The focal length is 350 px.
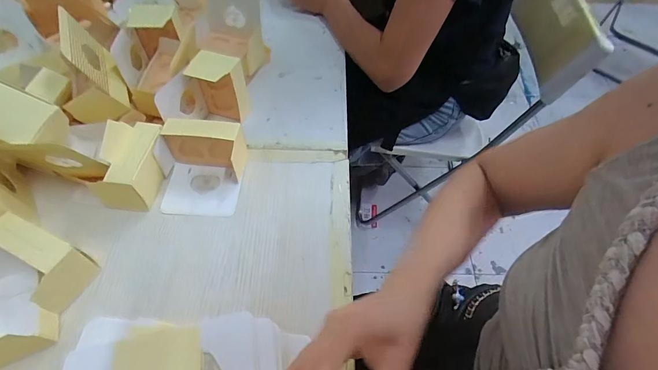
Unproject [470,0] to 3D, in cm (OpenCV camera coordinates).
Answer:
(23.2, -30.3, 57.8)

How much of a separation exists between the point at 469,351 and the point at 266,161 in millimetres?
367

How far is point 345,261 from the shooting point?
1.371 feet

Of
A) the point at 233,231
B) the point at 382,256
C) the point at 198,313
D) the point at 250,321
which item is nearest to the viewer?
the point at 250,321

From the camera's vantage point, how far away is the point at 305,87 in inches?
23.40

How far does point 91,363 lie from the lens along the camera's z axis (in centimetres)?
32.8

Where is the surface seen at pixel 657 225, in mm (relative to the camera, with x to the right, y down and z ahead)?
(182, 23, 195)

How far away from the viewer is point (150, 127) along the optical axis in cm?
46.0

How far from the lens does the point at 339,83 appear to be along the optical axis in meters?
0.598

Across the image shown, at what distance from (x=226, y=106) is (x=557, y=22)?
0.732 meters

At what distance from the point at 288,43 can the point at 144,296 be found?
0.500 m

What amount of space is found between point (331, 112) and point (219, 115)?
0.579ft

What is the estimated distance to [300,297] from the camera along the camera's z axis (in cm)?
39.4

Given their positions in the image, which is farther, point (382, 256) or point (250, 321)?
point (382, 256)

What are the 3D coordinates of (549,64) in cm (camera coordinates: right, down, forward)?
(49.8, -27.3, 79.8)

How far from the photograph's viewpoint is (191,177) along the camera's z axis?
48.2cm

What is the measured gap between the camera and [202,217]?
449 mm

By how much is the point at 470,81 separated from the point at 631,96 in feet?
1.966

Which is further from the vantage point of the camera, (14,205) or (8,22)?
(8,22)

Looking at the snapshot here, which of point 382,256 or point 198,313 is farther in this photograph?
point 382,256

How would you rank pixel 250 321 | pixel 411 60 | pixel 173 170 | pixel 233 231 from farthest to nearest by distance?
pixel 411 60 > pixel 173 170 > pixel 233 231 > pixel 250 321

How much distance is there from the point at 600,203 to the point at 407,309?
153mm

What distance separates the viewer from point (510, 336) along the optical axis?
282 mm
